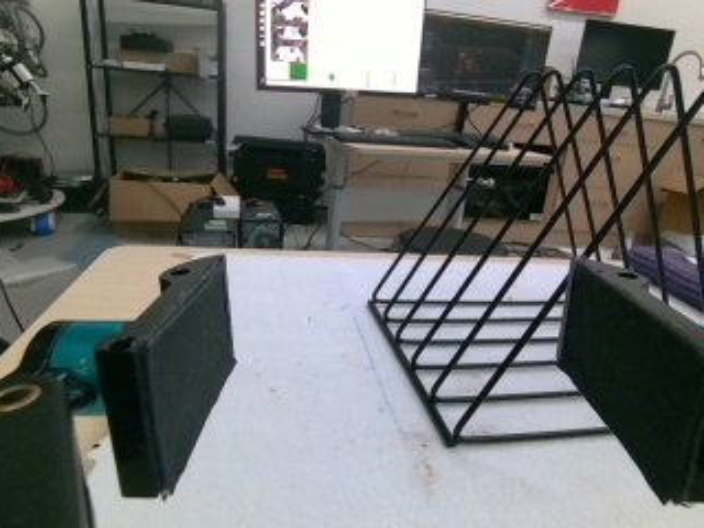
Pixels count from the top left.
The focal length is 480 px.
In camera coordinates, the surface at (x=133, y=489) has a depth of 7cm.
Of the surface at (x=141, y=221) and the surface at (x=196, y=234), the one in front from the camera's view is the surface at (x=196, y=234).
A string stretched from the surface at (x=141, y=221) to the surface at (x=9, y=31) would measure 120cm.
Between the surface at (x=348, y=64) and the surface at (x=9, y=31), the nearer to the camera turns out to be the surface at (x=348, y=64).
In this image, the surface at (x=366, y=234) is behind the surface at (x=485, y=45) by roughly 64cm.
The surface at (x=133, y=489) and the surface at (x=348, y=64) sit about 181cm from each other.
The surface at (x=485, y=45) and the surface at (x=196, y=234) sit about 135cm from each other.
